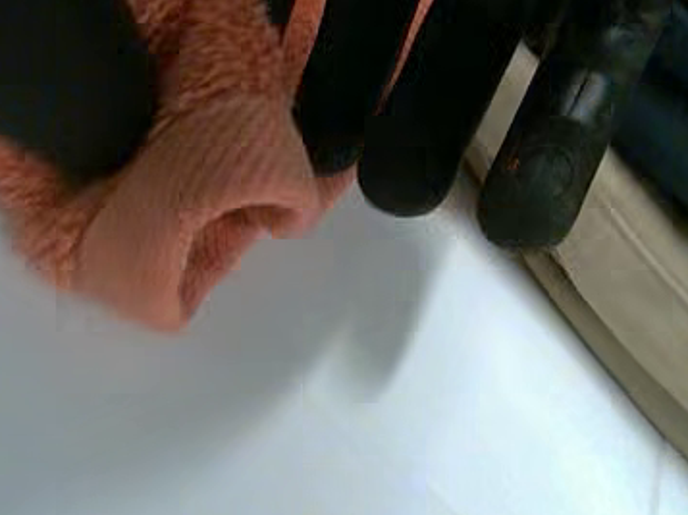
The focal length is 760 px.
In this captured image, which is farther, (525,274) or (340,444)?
(525,274)

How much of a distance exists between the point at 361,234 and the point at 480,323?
37 millimetres

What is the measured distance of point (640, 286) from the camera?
0.551 ft

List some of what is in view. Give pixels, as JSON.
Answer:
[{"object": "orange towel", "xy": [191, 218]}]

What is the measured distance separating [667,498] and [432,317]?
76 mm

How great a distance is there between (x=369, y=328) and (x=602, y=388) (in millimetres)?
70

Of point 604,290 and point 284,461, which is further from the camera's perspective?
point 604,290

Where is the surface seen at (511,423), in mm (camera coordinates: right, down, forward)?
(36, 36, 168)

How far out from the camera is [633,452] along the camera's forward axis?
18.7cm

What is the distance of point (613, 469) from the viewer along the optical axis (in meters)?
0.181

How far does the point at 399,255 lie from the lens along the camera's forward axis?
171 millimetres

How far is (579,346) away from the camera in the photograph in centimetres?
18.9

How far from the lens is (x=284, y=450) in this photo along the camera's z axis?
12.9cm

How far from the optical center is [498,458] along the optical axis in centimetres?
16.1

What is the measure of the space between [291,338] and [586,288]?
0.073 meters

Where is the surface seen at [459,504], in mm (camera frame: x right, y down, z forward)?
(22, 47, 149)

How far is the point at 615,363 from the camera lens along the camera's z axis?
0.618 ft
